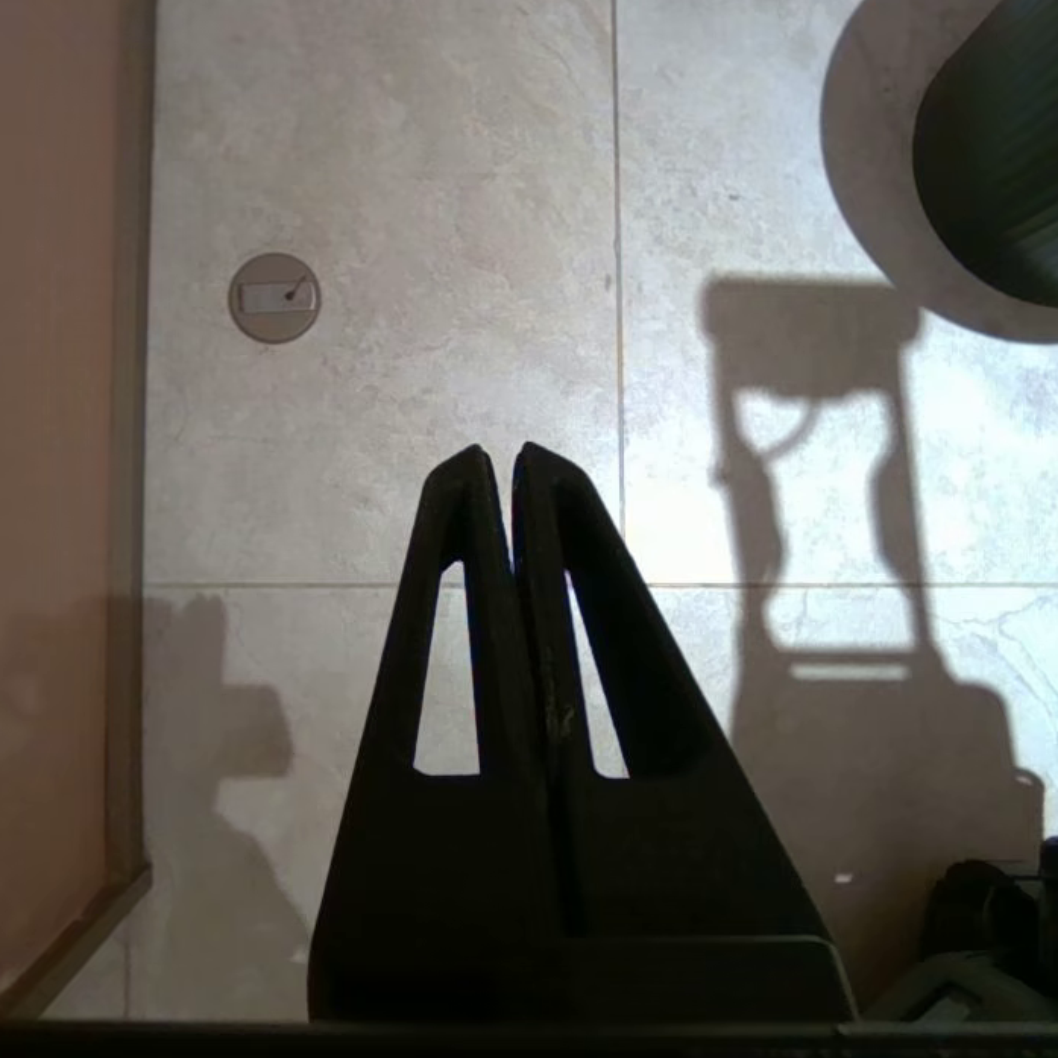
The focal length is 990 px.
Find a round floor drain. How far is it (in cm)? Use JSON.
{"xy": [275, 287], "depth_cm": 63.1}
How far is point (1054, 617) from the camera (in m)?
0.615
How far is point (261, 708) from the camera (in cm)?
61.6
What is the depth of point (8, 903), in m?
0.462
